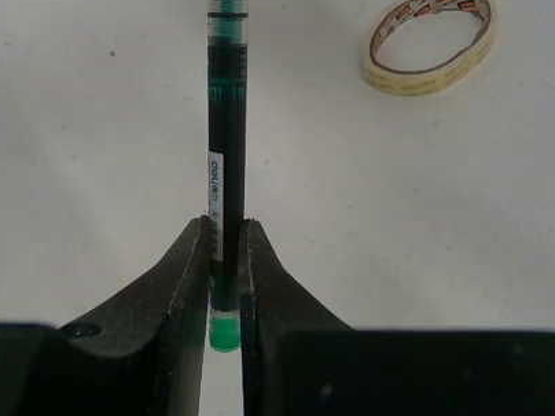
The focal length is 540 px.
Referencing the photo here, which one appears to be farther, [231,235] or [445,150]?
[445,150]

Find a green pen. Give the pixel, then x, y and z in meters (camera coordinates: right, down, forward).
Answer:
[224, 84], at (-0.013, -0.029, 0.125)

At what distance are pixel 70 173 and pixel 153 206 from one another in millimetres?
80

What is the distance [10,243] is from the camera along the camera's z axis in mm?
388

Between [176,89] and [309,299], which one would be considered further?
[176,89]

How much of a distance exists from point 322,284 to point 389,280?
40 mm

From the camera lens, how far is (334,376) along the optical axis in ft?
0.11

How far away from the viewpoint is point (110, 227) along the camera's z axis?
0.38 metres

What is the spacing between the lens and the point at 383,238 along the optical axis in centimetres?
33.9

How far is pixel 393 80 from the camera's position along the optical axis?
1.218 feet

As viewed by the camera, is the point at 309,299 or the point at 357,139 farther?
the point at 357,139

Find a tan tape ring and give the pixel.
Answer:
[430, 40]

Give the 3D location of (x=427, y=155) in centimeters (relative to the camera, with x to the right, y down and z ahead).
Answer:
(9.9, -3.5, 35.8)

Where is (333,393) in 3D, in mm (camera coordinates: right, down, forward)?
(3, 11, 33)

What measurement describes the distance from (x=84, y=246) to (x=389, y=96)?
24.1cm

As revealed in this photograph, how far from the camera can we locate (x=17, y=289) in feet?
1.22

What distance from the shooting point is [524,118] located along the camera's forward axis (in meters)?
0.36

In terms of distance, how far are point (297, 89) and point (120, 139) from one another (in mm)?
142

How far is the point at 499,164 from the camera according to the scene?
1.138ft
